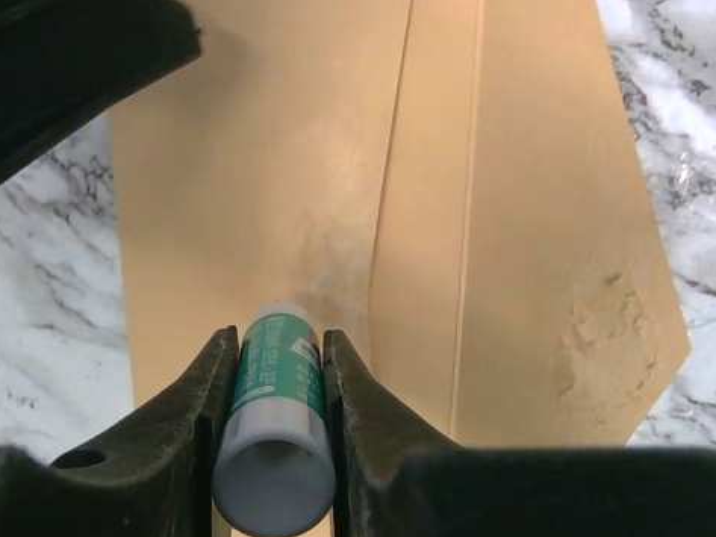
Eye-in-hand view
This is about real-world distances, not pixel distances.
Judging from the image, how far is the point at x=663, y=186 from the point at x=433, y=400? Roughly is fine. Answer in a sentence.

The point at x=663, y=186 and the point at x=433, y=400 sit about 4 inches from each other.

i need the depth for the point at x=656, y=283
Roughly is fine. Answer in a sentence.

The distance between the lens and the point at x=656, y=283 is 7 inches.

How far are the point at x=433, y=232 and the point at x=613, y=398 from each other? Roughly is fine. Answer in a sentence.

Going straight from the point at x=433, y=232 to the point at x=613, y=398 covers 3 inches.

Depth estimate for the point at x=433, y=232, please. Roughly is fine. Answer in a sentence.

From where the picture was taken, the point at x=433, y=232 is about 7 inches away.

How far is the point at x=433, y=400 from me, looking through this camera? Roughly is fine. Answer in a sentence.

The range from the camera to the point at x=433, y=400 is 8 inches.

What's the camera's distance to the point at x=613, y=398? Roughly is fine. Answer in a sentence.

From the lens, the point at x=613, y=398 is about 7 inches away.

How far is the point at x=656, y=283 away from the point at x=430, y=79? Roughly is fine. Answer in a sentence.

The real-world distance between the point at x=656, y=283 and the point at x=430, y=79 is approximately 3 inches.

